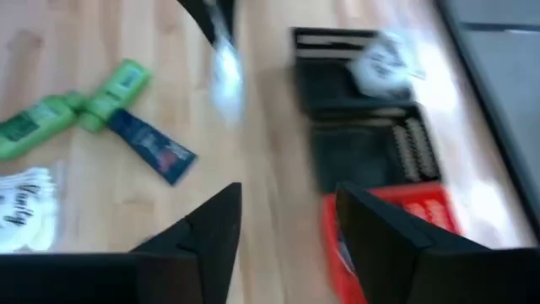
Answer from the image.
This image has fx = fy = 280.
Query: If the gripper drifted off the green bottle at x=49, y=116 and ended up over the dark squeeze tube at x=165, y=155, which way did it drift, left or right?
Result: Right.
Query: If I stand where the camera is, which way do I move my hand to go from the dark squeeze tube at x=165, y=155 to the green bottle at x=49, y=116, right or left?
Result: Left.
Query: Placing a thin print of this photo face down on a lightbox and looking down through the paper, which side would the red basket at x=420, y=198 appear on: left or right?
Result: Left.
